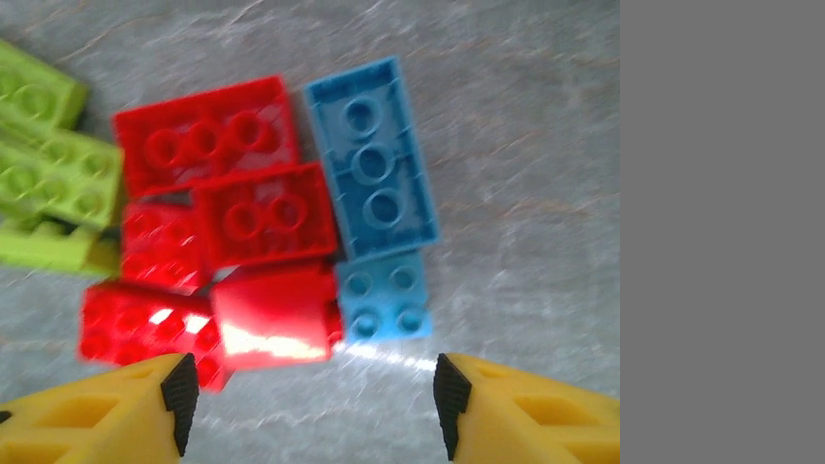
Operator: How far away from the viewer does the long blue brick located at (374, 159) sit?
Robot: 13 cm
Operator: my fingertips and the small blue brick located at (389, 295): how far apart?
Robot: 5 cm
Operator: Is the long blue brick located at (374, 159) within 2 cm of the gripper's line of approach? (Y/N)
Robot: N
